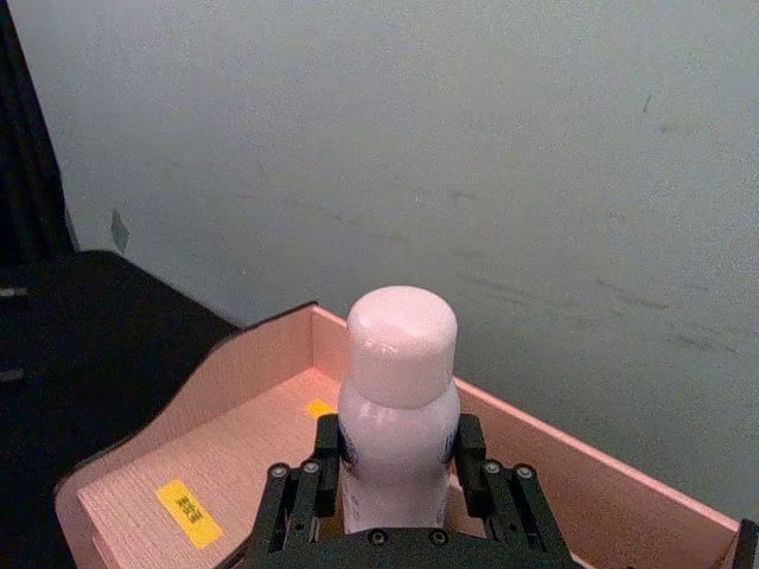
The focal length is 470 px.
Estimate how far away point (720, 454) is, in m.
0.27
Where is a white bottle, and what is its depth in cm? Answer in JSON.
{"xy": [399, 409], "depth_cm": 13.9}
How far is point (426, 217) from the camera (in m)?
0.35
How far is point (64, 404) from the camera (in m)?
0.44
